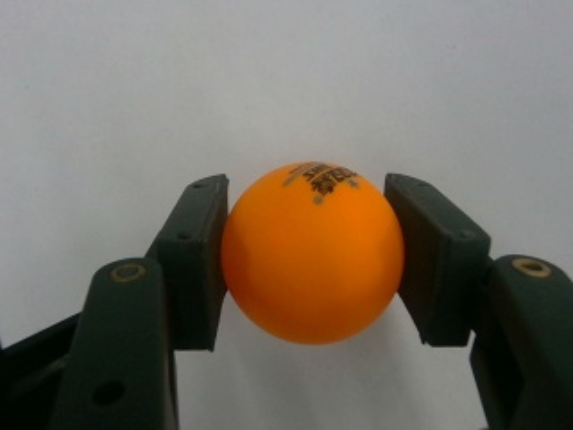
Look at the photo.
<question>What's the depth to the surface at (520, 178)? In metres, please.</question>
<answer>Roughly 0.135 m</answer>
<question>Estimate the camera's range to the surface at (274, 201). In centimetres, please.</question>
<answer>Roughly 8.5 cm</answer>
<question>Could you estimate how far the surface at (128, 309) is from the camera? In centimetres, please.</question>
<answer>Roughly 6.2 cm</answer>
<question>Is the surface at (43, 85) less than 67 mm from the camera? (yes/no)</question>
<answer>No</answer>
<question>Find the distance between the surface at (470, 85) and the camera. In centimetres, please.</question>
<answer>Roughly 13.9 cm</answer>
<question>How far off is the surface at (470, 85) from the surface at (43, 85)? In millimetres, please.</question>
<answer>Roughly 157 mm</answer>
